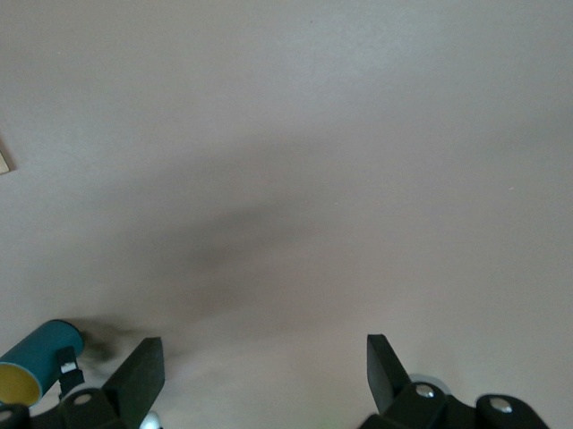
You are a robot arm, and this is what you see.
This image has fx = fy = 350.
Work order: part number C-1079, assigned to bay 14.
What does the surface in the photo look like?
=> A plain, smooth, greyish surface
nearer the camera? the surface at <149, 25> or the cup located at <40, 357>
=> surface at <149, 25>
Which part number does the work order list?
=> C-1079
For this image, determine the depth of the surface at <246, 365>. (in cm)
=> 57.1
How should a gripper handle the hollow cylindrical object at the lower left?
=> Grip it gently around its sides so that it isn't crushed or dented.
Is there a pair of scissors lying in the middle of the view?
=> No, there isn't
